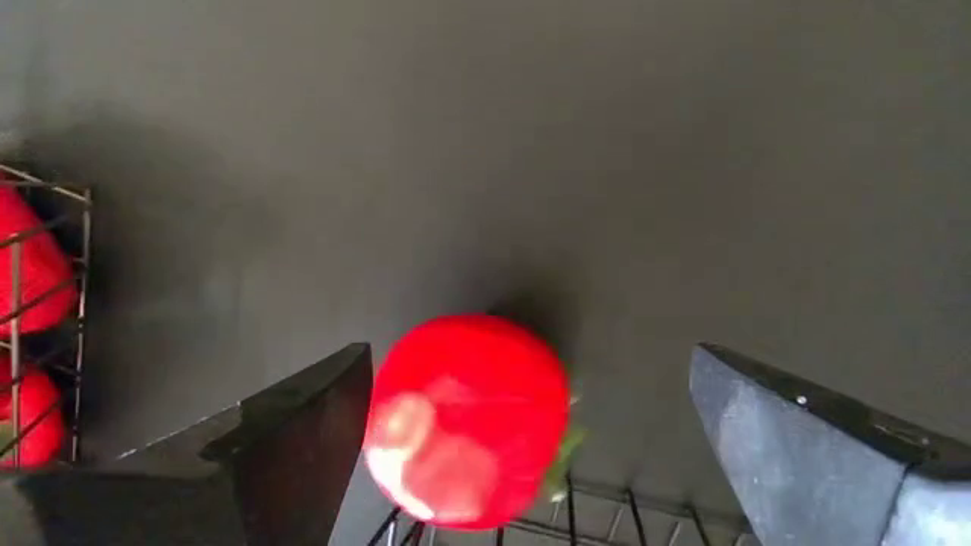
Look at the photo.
Do the fingers need to come up or go down in the wrist cam's view to aim at the red tomato seen at <471, 396>? Down
Quick one: lateral offset from the jaws to the red tomato seen at <471, 396>? Left: 0.6 in
So how far away from us is the red tomato seen at <471, 396> in this picture? About 5.2 in
